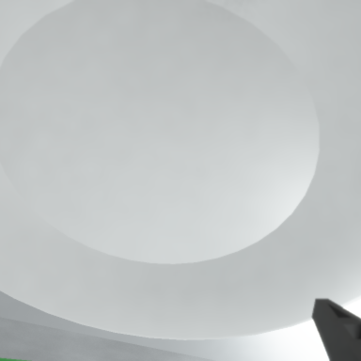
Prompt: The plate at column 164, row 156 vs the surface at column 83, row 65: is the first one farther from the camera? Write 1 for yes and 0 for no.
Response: 1

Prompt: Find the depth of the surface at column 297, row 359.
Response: 27.9 centimeters or so.

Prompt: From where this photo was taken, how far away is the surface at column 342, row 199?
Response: It's roughly 17.0 centimeters from the lens.

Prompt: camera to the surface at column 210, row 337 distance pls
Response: I'd say 23.0 centimeters.

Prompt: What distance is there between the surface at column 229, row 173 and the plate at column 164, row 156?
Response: My estimate is 2.9 centimeters.

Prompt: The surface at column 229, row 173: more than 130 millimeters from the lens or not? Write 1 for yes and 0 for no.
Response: 1

